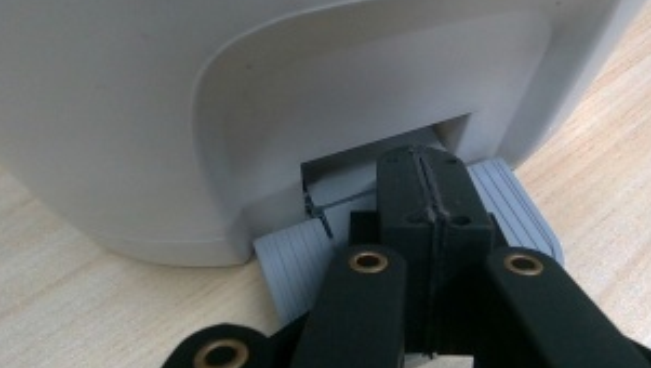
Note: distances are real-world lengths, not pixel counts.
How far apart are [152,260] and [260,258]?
0.03 m

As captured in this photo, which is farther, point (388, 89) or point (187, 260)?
point (187, 260)

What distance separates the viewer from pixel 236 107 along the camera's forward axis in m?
0.07

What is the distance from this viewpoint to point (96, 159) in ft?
0.24

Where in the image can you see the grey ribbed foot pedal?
(515,206)

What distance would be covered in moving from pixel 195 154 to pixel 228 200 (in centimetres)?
1.9

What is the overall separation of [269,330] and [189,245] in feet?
0.08

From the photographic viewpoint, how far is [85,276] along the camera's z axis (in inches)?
4.81

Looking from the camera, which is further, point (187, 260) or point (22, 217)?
point (22, 217)

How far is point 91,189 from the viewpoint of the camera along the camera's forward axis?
84 millimetres

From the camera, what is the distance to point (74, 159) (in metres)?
0.07

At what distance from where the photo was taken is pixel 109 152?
0.236 feet

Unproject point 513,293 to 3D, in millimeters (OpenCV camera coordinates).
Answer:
(26, 15, 62)

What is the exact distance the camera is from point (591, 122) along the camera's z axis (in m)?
0.14

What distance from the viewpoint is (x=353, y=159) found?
105 millimetres

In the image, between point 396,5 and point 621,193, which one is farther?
point 621,193

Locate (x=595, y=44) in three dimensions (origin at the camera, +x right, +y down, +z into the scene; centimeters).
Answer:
(5.4, -2.8, 8.7)

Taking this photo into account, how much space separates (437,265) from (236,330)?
1.29 inches
